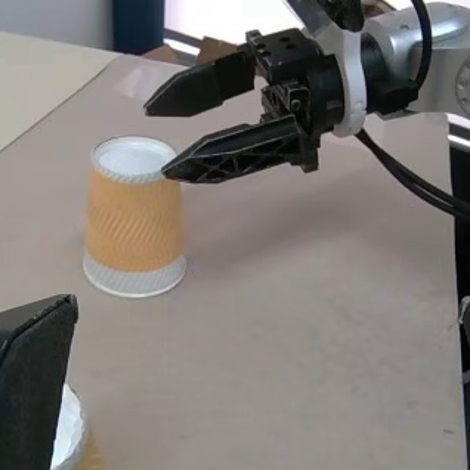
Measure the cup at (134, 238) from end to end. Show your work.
True span ≈ 10.0 cm
Opposite edges: (134, 136), (134, 297)
Span in the image = 297 - 136 = 161 px
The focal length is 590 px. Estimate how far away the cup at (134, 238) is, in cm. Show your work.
Distance = focal length * true span / span in the image = 590 * 10.0 / 161 = 36.6 cm
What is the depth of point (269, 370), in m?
0.335
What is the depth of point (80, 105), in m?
0.587
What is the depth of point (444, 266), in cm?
42.2
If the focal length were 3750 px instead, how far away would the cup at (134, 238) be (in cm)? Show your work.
Distance = focal length * true span / span in the image = 3750 * 10.0 / 161 = 232.9 cm
